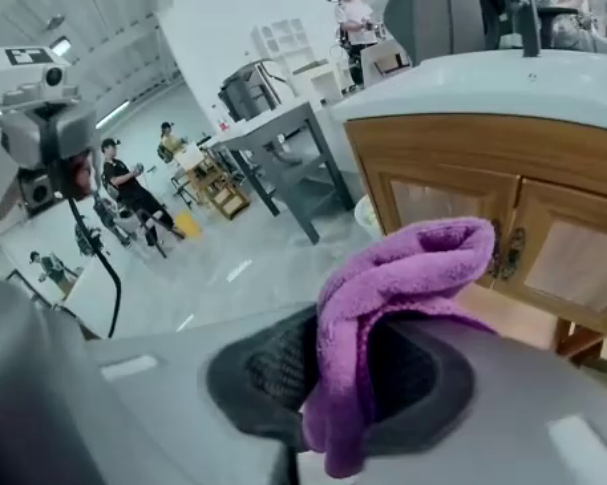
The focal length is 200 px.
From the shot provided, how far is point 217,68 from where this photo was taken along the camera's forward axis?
88.34 inches

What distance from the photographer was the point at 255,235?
5.809 ft

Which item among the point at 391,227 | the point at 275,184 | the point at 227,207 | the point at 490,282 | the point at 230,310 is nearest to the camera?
the point at 490,282

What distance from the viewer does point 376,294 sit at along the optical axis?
0.224ft

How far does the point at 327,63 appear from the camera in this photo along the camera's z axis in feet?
9.836

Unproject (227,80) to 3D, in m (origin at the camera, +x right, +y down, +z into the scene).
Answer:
(-1.062, -1.957, 2.015)

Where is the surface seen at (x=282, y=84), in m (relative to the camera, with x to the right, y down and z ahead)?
(-0.375, -2.053, 2.178)

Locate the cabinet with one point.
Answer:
(545, 222)

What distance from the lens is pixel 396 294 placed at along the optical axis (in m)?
0.068

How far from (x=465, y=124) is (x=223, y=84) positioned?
9.827 ft

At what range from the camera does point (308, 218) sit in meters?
1.221

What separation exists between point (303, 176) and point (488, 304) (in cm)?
104.2

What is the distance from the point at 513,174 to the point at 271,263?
1.373 metres

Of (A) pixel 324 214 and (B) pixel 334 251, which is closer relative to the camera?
(B) pixel 334 251

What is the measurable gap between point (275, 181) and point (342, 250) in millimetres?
544

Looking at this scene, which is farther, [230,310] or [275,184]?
[230,310]

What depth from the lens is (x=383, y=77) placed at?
164.8 centimetres

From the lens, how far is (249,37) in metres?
2.363
